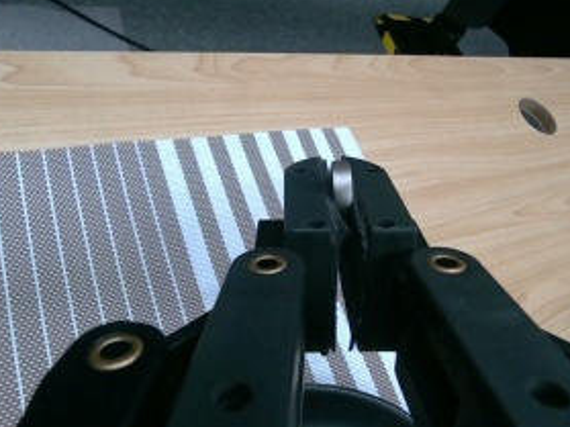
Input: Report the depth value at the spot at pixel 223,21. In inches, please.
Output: I'd say 53.9 in.
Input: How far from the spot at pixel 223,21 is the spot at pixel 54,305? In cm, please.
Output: About 131.6 cm.
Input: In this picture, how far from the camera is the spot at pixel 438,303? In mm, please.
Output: That's 66 mm.
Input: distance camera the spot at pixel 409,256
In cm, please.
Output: Roughly 8.5 cm from the viewpoint.
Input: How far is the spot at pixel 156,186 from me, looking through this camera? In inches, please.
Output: The camera is 10.6 in from the spot at pixel 156,186.
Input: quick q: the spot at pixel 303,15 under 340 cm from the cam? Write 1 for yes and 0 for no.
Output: 1
